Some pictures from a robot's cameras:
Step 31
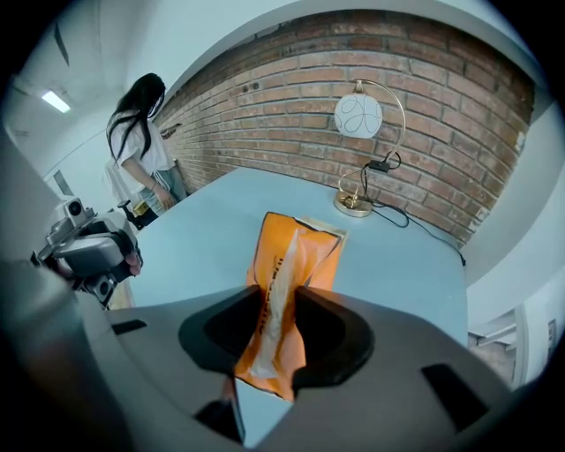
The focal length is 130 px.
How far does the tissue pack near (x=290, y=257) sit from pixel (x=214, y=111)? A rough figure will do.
106 centimetres or so.
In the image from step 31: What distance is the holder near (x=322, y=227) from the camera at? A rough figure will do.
About 33 centimetres from the camera.
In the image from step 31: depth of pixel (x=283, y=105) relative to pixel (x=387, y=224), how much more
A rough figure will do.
About 6 centimetres.
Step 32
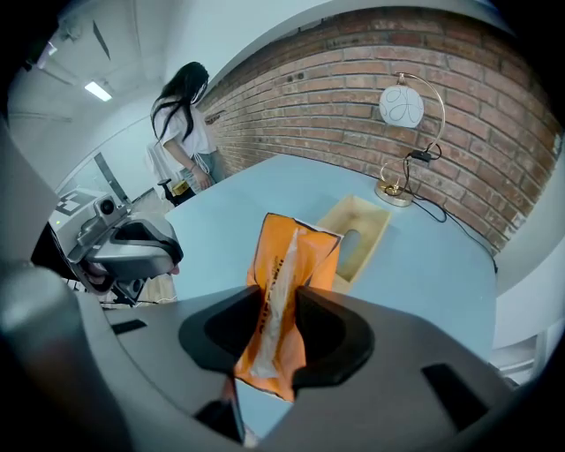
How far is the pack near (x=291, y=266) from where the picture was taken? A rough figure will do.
About 11 centimetres.
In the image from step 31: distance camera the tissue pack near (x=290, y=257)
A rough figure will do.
The depth is 10 centimetres.
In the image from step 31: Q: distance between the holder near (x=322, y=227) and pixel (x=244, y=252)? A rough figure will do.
It's about 23 centimetres.
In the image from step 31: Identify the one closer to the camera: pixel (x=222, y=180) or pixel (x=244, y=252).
Pretty sure it's pixel (x=244, y=252).
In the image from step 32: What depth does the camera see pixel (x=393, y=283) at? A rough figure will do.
Pixel (x=393, y=283) sits about 22 centimetres away.
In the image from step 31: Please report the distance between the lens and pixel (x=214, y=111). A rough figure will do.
68 centimetres or so.
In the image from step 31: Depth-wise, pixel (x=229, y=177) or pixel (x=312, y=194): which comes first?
It looks like pixel (x=312, y=194) is nearer.
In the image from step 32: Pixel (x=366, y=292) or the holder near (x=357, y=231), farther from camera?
The holder near (x=357, y=231) is farther.
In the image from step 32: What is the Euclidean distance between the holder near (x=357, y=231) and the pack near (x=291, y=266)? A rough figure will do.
approx 30 centimetres
